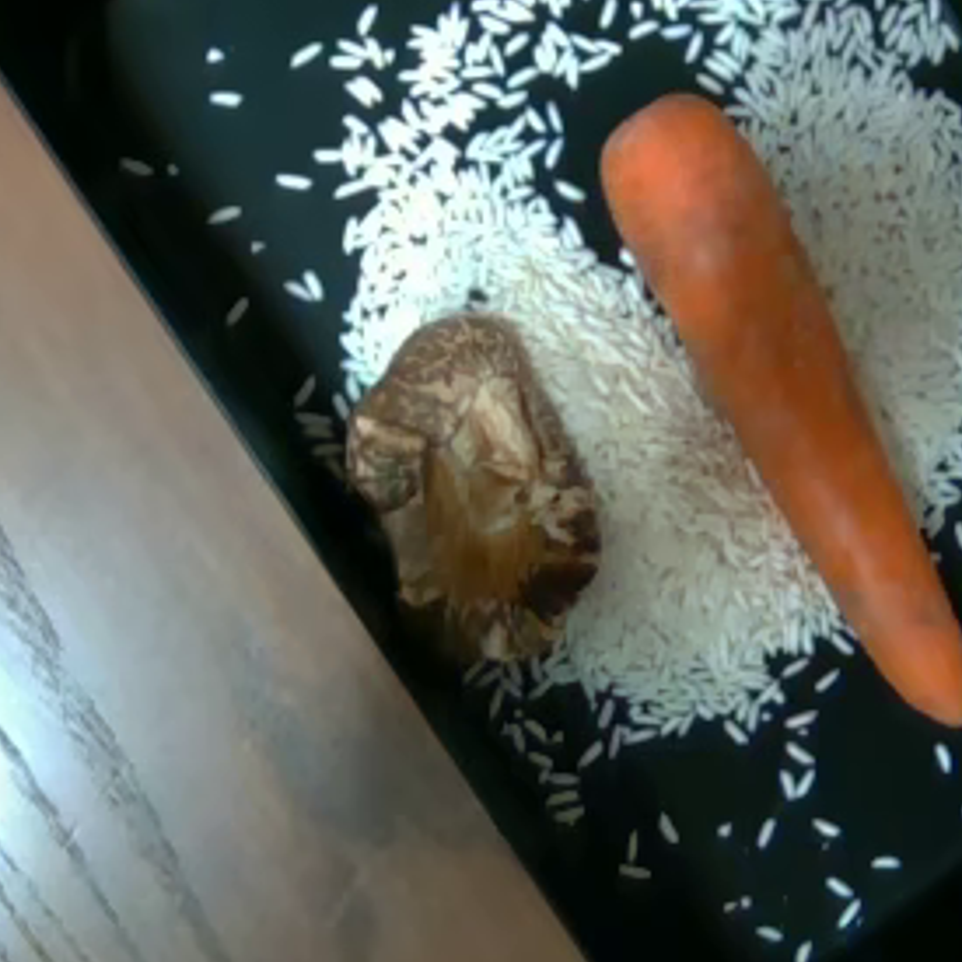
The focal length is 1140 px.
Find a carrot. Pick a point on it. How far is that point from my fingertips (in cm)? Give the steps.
Where the fingertips would meet: at (452, 953), depth ≈ 9.5 cm
Carrot: at (690, 197), depth ≈ 20.8 cm
Forward = object depth - fingertip depth = 20.8 - 9.5 = 11.3 cm
Right of the fingertips ≈ 4.2 cm
Down from the fingertips ≈ -9.8 cm
Total distance = √(forward² + right² + down²) = √(11.3² + 4.2² + (-9.8)²) = 15.5 cm
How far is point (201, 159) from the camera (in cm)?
22.2
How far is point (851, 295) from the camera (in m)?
0.241
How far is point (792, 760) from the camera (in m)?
0.245
